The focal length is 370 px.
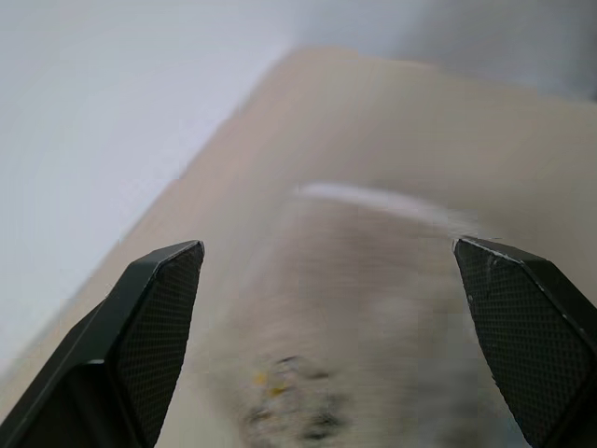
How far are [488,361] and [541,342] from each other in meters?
0.02

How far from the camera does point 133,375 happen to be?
61 mm

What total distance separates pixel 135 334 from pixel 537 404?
0.07 metres

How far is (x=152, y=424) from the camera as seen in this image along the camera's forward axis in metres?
0.07

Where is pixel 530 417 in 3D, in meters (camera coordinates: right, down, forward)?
(0.044, 0.037, 0.069)

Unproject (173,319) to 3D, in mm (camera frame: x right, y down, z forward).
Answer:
(-26, 20, 78)

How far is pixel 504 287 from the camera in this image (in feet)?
0.26

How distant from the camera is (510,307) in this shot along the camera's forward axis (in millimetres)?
77

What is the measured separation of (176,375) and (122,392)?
0.02m

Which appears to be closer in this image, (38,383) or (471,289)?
(38,383)

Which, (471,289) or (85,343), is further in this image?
(471,289)

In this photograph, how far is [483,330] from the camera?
8.7 centimetres

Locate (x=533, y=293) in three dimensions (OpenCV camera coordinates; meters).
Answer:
(0.045, 0.013, 0.070)

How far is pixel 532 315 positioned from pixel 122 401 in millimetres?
75

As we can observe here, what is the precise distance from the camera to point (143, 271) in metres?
0.07

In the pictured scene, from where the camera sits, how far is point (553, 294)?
66 millimetres

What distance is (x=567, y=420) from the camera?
6.1 cm

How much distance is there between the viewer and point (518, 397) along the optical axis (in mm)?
73
